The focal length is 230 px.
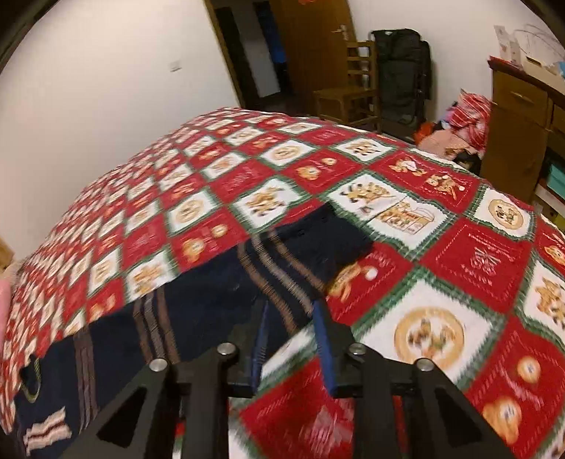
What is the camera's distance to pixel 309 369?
14.6cm

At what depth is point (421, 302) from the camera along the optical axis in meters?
0.153

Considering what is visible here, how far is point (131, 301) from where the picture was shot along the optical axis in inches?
9.53

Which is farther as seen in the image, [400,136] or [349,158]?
[400,136]

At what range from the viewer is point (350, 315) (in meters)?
0.167

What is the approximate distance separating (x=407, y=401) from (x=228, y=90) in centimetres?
224.1

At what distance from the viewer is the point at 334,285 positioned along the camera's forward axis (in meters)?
0.193

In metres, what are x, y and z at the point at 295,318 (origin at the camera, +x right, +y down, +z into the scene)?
(0.011, 0.075, 0.180)

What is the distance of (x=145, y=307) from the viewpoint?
232 millimetres

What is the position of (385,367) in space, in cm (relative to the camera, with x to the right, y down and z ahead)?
(3.3, 4.3, 5.6)

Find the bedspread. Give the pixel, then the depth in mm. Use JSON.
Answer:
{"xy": [433, 324], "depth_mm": 135}

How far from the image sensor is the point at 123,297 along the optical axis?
0.836ft

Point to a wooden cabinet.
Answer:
(522, 122)

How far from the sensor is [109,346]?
195 mm

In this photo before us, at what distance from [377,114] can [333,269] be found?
1814mm

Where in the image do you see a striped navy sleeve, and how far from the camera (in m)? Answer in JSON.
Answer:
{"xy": [213, 299], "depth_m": 0.218}

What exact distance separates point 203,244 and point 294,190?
0.470 feet

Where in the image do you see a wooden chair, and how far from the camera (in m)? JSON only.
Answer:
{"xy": [349, 93], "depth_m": 1.462}

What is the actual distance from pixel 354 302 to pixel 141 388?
0.543ft

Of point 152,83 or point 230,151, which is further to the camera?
point 152,83

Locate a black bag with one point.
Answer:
(404, 67)

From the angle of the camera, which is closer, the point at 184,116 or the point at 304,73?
the point at 184,116
